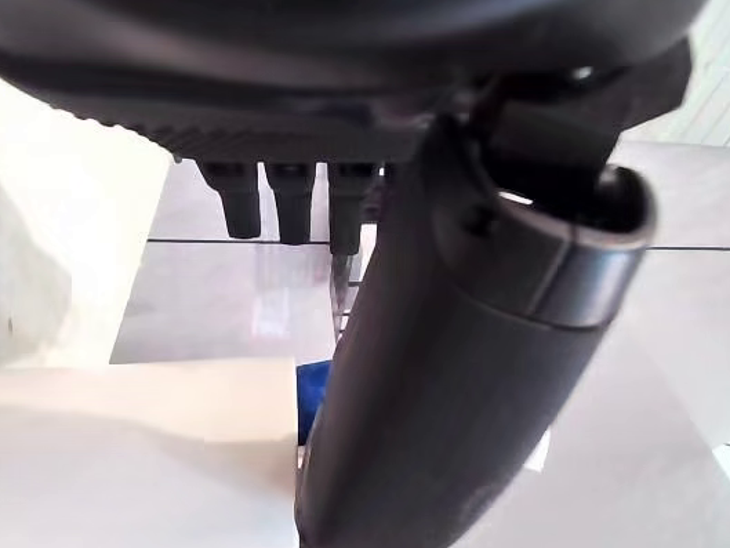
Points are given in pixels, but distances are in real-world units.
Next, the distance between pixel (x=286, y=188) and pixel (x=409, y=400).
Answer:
0.103 m
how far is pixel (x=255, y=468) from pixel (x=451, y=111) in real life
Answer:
0.087 m
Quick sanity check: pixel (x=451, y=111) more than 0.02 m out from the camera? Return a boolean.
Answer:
true
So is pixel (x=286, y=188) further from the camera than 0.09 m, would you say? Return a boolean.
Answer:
true
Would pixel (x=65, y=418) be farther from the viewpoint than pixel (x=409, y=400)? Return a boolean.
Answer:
true
